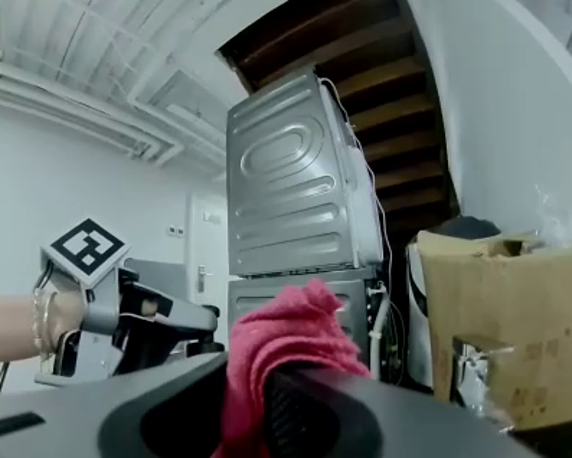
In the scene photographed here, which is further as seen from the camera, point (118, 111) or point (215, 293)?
point (215, 293)

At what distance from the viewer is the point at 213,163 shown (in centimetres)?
274.7

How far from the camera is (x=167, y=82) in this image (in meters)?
1.46

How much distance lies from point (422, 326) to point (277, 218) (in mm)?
943

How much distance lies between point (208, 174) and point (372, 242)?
266.6cm

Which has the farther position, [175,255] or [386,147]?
[175,255]

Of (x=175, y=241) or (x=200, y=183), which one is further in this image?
(x=200, y=183)

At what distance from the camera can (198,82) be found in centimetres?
143.9

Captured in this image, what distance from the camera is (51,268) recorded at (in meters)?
0.13

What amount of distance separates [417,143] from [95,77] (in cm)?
268.2

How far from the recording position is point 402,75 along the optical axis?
1264mm

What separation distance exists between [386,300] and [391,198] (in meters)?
1.67

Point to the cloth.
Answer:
(281,343)

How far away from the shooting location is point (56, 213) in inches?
45.25

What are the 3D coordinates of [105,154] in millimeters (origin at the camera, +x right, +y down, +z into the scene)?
(-1670, -759, 1608)

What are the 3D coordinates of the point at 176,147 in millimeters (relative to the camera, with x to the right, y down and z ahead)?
(-1061, -837, 1943)

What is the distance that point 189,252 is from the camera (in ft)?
7.49

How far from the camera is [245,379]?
8.1cm
